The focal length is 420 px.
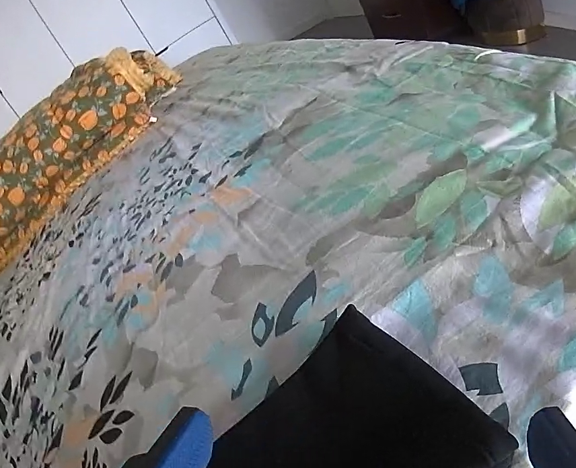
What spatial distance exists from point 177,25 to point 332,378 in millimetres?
2345

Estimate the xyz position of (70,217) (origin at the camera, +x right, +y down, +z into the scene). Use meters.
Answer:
(-0.527, -0.057, 0.901)

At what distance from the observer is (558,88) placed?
0.33 meters

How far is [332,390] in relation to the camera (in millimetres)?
222

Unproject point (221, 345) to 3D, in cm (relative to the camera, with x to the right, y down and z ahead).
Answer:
(-5.6, 8.8, 32.8)

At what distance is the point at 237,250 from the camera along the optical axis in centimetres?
41.5

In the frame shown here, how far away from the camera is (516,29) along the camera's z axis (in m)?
1.36

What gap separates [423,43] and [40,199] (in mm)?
1007

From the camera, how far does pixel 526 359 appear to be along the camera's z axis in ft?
0.60

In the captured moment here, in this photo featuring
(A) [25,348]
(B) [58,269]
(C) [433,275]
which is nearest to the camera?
(C) [433,275]

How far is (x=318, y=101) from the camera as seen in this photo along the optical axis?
0.57m

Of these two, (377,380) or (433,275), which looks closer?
(377,380)

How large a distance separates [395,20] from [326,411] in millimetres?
1871

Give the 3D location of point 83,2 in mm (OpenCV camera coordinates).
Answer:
(-1139, -1255, 1772)

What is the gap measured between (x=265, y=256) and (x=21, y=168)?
91.2 cm

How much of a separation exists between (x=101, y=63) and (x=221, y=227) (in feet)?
2.71

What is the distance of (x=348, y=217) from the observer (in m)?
0.35

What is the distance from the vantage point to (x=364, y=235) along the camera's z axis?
32.6 cm

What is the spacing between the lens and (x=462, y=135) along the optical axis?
354 mm

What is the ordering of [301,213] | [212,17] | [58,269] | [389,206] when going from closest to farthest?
1. [389,206]
2. [301,213]
3. [58,269]
4. [212,17]

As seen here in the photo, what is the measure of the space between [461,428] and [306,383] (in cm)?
9.7

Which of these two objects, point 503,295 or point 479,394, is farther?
point 503,295

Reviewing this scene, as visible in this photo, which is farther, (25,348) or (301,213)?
(25,348)
